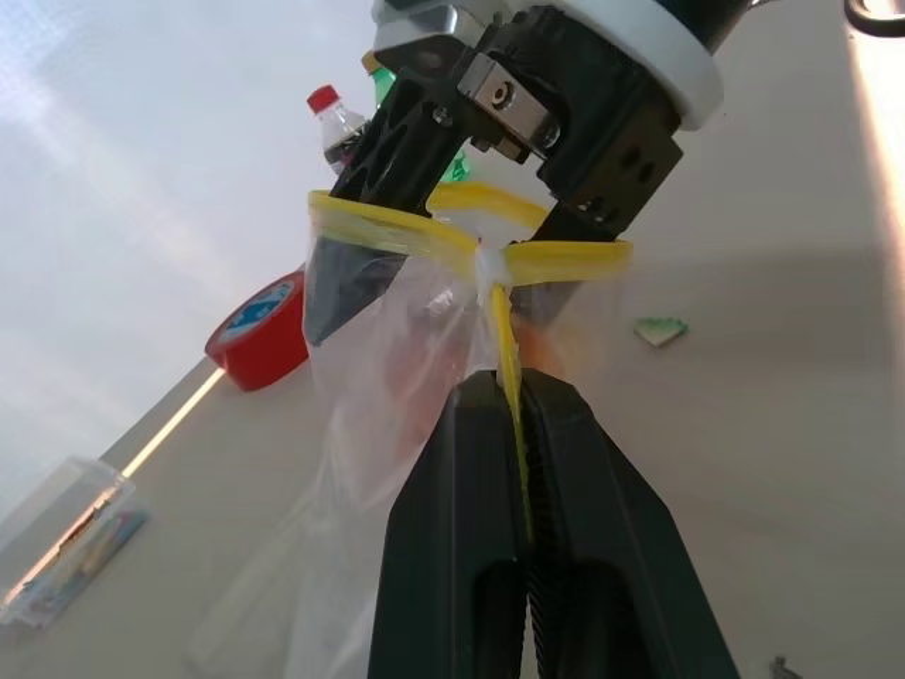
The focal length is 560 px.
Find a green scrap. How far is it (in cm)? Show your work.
Pixel: (661, 330)
Endpoints: (633, 331), (683, 334)
Span in the image = sqrt((683 - 633)**2 + (334 - 331)**2) = 50 px
Actual span ~ 2.2 cm
Depth = focal length * actual span / span in the image = 560 * 2.2 / 50 = 24.6 cm
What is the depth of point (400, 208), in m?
0.164
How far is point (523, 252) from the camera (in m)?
0.114
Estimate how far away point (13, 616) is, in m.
0.381
